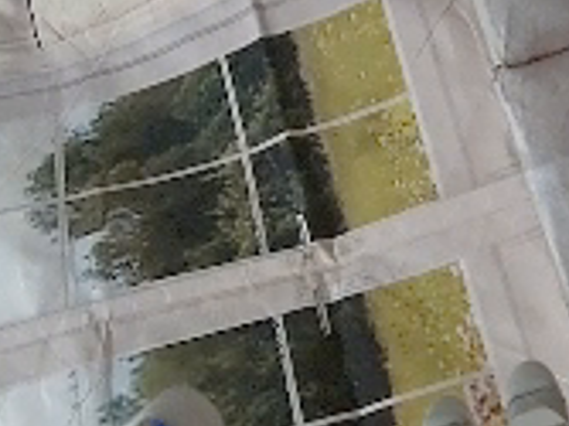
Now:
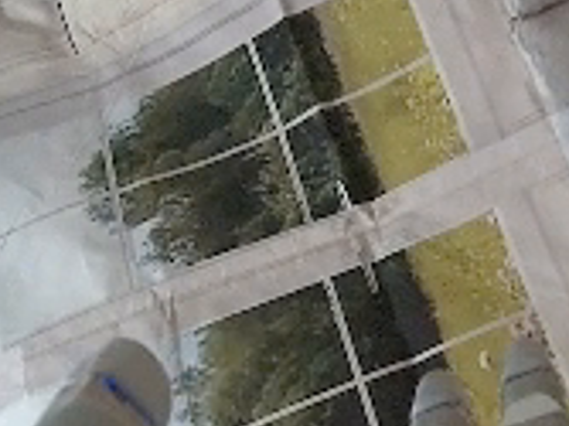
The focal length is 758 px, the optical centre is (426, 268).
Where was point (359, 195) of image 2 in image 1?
[320, 231]
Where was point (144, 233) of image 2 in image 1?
[88, 246]
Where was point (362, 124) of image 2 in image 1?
[331, 157]
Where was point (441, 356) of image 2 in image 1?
[389, 410]
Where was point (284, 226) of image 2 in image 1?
[238, 255]
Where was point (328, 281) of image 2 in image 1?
[279, 318]
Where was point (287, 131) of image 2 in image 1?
[252, 155]
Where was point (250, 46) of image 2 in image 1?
[222, 62]
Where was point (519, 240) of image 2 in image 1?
[483, 296]
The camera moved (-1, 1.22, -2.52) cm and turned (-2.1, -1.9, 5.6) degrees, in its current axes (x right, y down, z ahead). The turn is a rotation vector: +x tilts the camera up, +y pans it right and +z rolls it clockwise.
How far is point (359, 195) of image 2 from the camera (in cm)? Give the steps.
In image 1: (320, 231)
Lens distortion: small, but non-square pixels can throw off triangulation
Depth ≈ 54.1 cm
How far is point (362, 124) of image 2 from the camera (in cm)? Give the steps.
In image 1: (331, 157)
Lens distortion: small, but non-square pixels can throw off triangulation
Depth ≈ 55.4 cm
